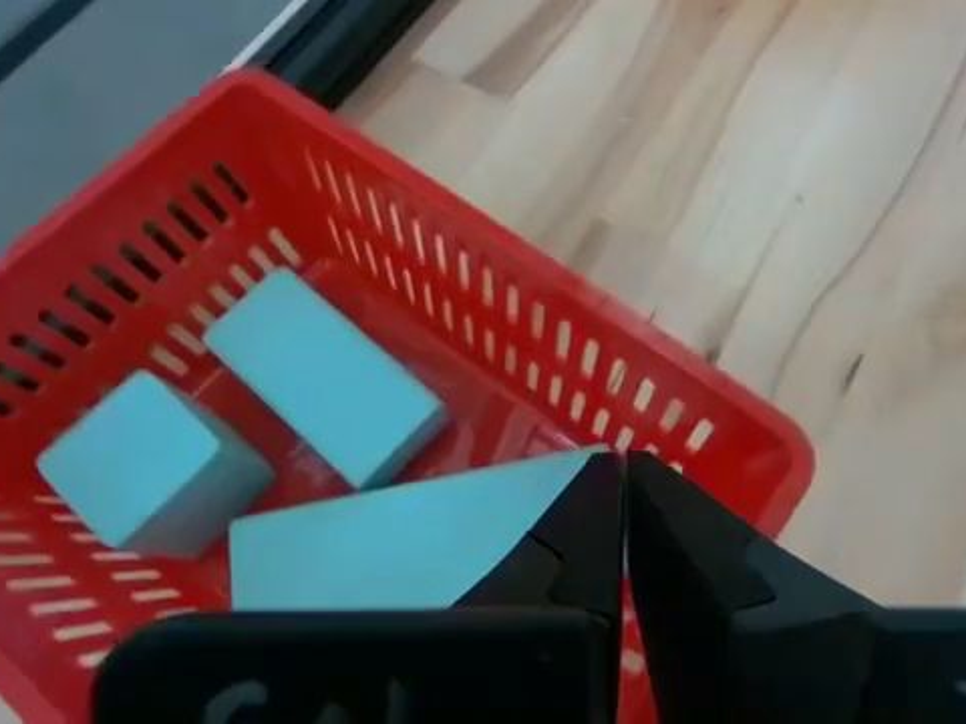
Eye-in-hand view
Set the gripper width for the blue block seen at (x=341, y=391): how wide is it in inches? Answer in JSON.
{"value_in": 1}
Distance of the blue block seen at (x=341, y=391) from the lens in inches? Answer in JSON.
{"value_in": 6}
